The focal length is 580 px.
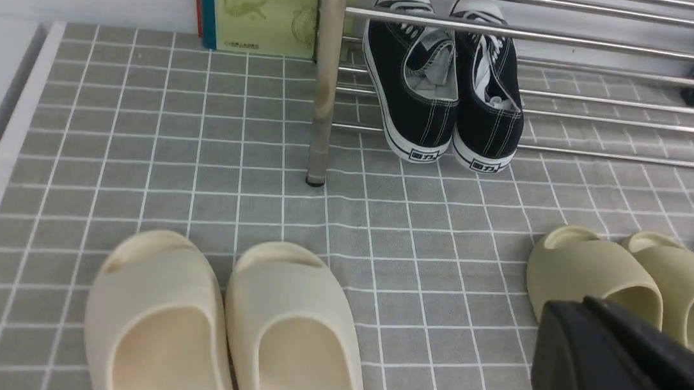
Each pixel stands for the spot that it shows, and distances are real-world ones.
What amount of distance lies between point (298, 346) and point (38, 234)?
0.915 ft

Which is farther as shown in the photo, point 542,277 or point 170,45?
point 170,45

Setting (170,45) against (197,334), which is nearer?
(197,334)

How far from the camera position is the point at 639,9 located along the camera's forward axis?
2.549ft

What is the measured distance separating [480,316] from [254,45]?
0.465 m

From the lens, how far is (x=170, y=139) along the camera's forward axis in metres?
0.668

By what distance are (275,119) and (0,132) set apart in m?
0.300

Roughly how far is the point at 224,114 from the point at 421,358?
375 mm

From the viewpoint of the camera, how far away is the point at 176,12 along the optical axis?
0.779m

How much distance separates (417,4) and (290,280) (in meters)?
0.387

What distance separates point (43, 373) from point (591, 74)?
2.681 ft

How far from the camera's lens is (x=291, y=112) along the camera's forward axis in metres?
0.730

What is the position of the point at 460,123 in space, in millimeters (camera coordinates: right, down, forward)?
(120, -75, 608)

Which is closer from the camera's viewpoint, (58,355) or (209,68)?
(58,355)

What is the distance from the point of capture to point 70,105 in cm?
67.7

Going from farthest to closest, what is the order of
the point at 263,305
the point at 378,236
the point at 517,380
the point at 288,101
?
the point at 288,101 → the point at 378,236 → the point at 517,380 → the point at 263,305

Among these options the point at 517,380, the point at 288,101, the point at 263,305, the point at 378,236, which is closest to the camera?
the point at 263,305

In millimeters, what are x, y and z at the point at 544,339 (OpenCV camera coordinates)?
(38, 28, 111)

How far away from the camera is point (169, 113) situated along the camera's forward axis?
69.5cm

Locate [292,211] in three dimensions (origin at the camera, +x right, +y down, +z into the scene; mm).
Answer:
(-59, 19, 630)

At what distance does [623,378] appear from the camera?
0.293 ft

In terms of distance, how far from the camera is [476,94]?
0.596 metres

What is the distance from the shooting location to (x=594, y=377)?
0.294 ft
